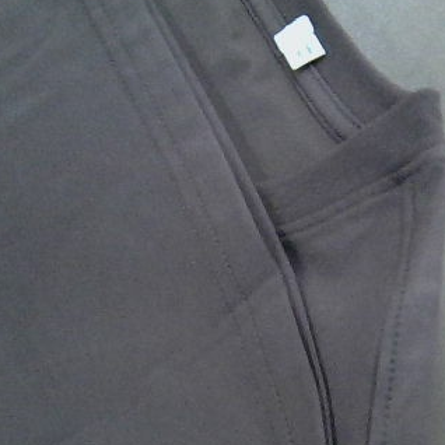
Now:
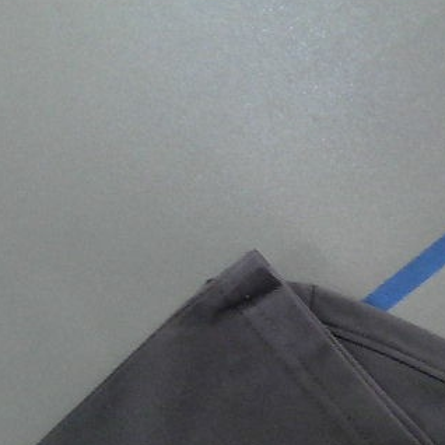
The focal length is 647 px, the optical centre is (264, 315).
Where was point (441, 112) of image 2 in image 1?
out of view
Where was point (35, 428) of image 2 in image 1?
out of view
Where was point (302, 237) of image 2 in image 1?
out of view
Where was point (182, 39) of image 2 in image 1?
out of view
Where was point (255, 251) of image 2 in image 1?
out of view
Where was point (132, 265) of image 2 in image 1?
out of view
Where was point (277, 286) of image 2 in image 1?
out of view
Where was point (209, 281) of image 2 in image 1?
out of view
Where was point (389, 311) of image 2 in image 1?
out of view
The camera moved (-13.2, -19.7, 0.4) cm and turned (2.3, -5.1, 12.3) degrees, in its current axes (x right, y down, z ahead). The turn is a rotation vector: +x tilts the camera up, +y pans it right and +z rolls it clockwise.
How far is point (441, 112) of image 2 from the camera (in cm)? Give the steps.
Match in image 1: out of view, so can't triangulate
Estimated depth ≈ 26.5 cm
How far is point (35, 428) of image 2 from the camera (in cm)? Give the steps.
Match in image 1: out of view, so can't triangulate
Estimated depth ≈ 28.1 cm
